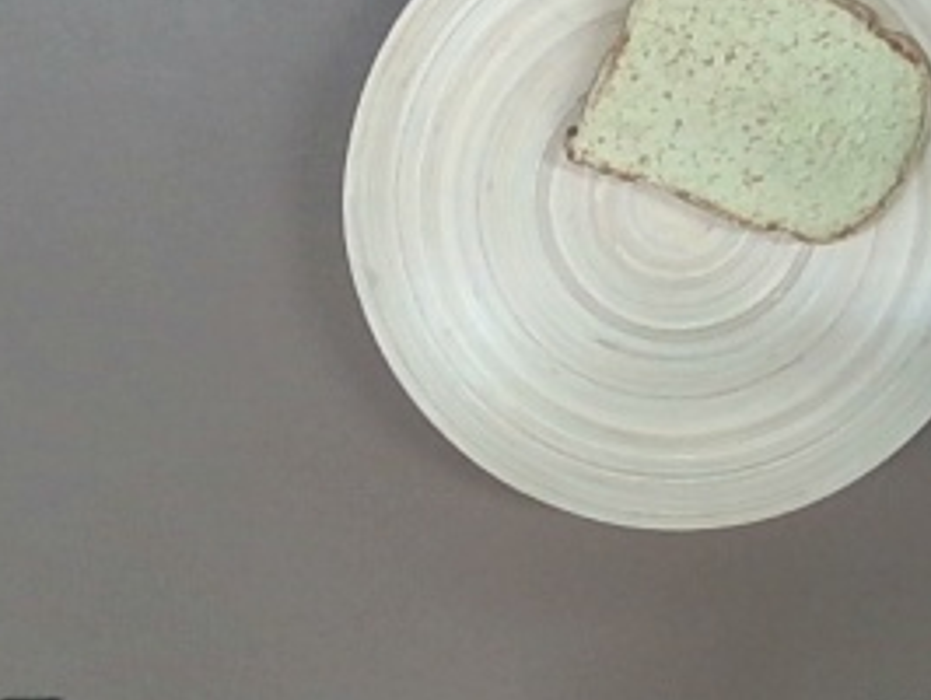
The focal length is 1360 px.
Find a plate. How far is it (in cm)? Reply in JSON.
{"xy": [638, 362], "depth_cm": 64.4}
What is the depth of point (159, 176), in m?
0.65
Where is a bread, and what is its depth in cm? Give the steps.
Position in the image: (757, 92)
Edge pixels: (621, 36), (911, 167)
Apparent size = √((911 − 621)² + (167 − 36)²) = 318 px
Real size ≈ 14.0 cm
Distance from the camera = focal length × real size ÷ apparent size = 1360 × 14.0 ÷ 318 = 59.9 cm
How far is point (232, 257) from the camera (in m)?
0.65
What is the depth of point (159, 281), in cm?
65.6
